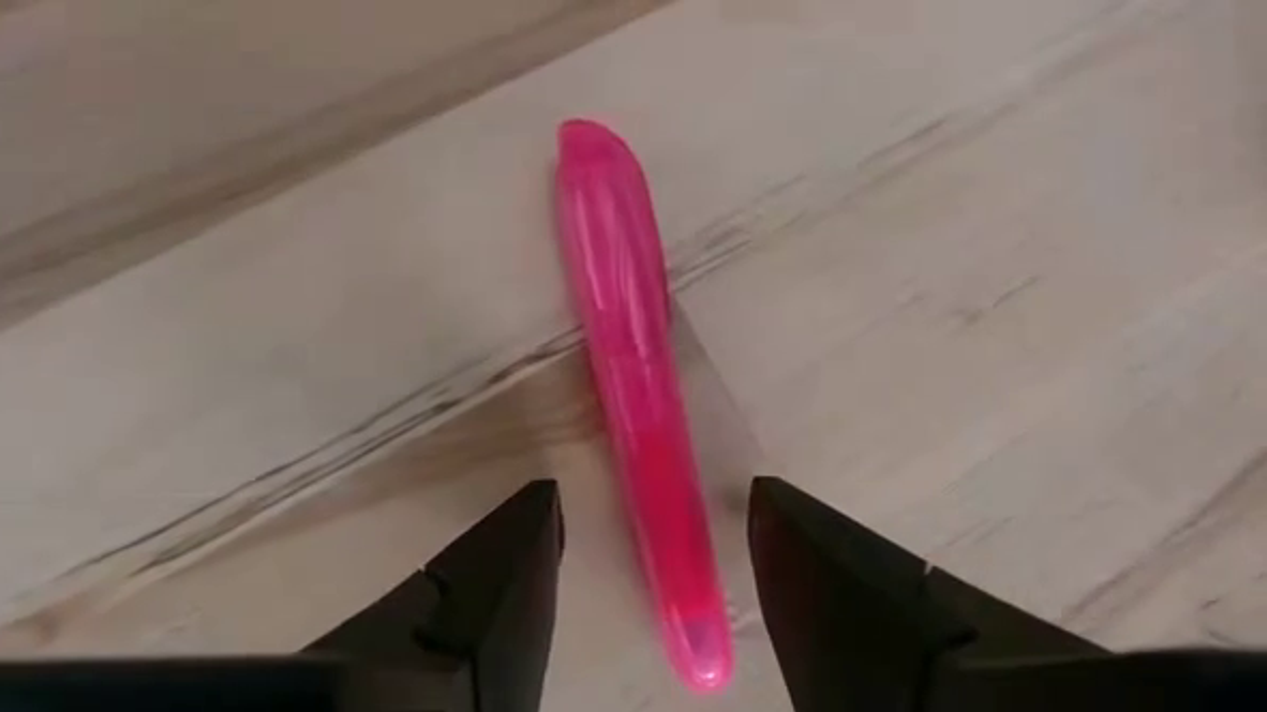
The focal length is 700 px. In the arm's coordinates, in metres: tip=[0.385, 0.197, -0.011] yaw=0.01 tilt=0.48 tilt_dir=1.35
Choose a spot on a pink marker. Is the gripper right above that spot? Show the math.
Pink marker: at (635, 363)
Where the gripper would land: (663, 504)
Error right in the picture ≈ -0.007 m
Error up in the picture ≈ 0.021 m
Picture right, in the arm's axes = (cos(yaw), sin(yaw)) = (cos(0.01), sin(0.01)) = (1.000, 0.010)
Picture up, in the arm's axes = (-sin(yaw), cos(yaw)) = (-0.010, 1.000)
Move = error right * picture right + error up * picture up = -0.007 * (1.000, 0.010) + 0.021 * (-0.010, 1.000) = (-0.007, 0.021) m
Target = tip + move = (0.385, 0.197) + (-0.007, 0.021) = (0.378, 0.218) m
Length of the move = sqrt((-0.007)^2 + 0.021^2) = 0.022 m
Lined up (within 0.02 m)? 0.022 >= 0.02, so no
